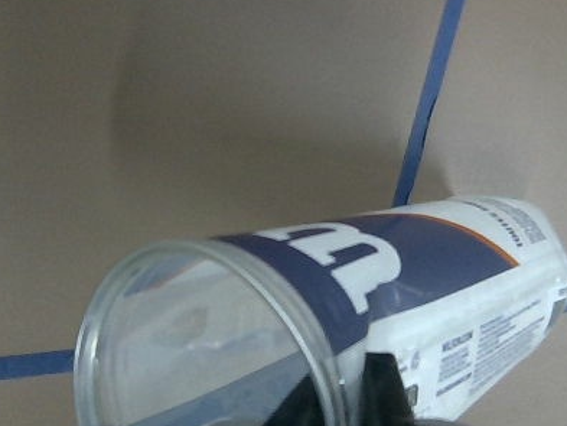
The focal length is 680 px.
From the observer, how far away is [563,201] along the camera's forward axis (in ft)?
1.19

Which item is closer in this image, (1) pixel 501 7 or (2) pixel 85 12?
(2) pixel 85 12

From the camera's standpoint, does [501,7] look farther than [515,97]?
No

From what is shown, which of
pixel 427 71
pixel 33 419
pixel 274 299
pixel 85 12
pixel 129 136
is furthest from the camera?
pixel 427 71

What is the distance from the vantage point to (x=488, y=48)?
0.30 meters

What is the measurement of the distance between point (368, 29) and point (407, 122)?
46mm

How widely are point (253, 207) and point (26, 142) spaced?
0.290 feet

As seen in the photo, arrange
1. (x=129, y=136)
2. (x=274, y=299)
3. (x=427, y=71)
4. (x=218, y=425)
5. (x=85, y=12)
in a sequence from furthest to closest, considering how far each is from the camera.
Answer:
(x=427, y=71) → (x=129, y=136) → (x=85, y=12) → (x=274, y=299) → (x=218, y=425)

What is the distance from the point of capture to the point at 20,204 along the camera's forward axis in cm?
22.5

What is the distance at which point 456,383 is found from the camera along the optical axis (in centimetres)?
18.7

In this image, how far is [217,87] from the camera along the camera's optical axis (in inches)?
9.56

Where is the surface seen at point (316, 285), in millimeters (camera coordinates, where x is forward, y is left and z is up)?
(151, -7, -16)

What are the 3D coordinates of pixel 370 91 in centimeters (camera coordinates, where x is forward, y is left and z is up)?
(27.5, -3.5, 4.9)

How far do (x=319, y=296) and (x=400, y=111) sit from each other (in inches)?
6.18

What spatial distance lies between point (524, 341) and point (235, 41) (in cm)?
14.3

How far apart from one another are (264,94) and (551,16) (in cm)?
14.8

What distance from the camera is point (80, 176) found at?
0.23 meters

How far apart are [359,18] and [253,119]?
5.7 cm

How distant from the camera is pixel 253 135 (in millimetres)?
257

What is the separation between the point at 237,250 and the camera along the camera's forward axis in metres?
0.15

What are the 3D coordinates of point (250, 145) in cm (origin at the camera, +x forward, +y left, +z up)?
(25.8, 1.3, 2.6)

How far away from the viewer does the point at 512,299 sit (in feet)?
0.69

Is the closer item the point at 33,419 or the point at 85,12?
the point at 85,12
